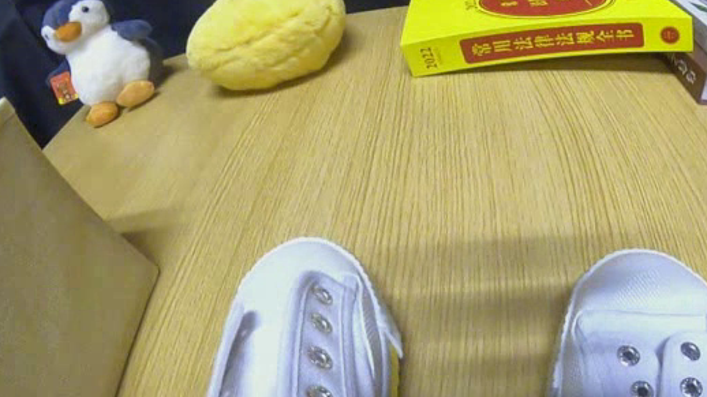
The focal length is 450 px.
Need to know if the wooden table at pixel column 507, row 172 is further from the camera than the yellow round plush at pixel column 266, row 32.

No

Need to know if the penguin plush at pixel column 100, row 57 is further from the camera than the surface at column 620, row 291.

Yes

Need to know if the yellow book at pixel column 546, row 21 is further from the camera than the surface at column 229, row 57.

No

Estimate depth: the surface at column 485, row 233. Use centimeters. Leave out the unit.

25.6

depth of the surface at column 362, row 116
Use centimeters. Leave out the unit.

37.5

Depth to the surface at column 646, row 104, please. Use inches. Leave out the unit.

11.8

